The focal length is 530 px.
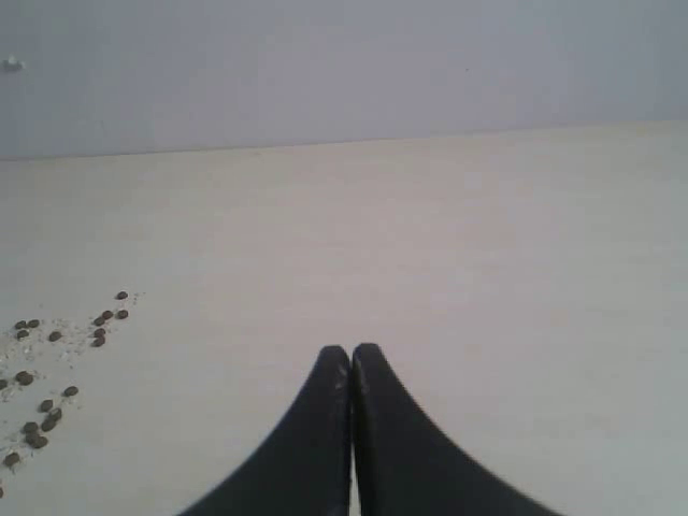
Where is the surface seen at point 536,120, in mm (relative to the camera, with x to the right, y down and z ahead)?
(235, -141, 646)

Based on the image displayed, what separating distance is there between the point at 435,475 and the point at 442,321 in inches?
13.09

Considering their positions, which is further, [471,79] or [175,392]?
[471,79]

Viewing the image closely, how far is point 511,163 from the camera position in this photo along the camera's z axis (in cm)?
59.6

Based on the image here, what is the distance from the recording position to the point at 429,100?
636 mm

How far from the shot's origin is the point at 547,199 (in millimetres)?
527

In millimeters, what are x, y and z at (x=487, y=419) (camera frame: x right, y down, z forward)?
(88, 110, 323)

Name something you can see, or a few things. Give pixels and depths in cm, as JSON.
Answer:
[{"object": "beans", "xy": [103, 318], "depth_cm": 42.7}]

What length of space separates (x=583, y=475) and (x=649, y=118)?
50.1 centimetres

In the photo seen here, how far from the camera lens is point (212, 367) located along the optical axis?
375 mm

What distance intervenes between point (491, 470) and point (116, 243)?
1.302ft

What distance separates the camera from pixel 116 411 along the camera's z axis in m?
0.35

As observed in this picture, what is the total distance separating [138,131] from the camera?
0.69m

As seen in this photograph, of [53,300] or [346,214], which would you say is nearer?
[53,300]

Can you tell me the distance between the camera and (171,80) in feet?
2.12

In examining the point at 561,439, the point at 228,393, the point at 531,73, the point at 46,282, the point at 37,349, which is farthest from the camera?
the point at 531,73

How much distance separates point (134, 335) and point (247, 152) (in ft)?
1.09

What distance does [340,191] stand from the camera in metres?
0.57
